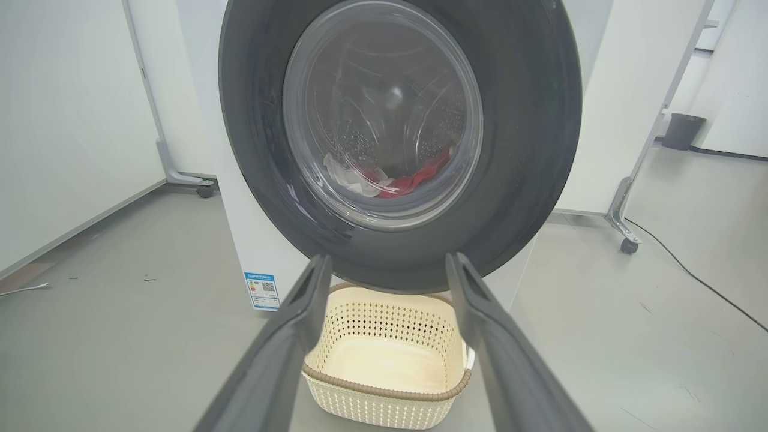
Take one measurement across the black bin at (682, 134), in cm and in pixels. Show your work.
True size ≈ 30.3 cm
Edge pixels: (677, 149), (689, 115)
Size in the image = sqrt((689 - 677)^2 + (149 - 115)^2) = 36 px
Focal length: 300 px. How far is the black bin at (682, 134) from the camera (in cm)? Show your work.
Distance = focal length * true size / size in the image = 300 * 30.3 / 36 = 252.5 cm
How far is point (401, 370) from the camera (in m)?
0.604
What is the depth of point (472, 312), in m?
0.079
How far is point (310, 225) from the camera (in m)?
0.507
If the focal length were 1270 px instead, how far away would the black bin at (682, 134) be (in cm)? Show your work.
Distance = focal length * true size / size in the image = 1270 * 30.3 / 36 = 1068.9 cm
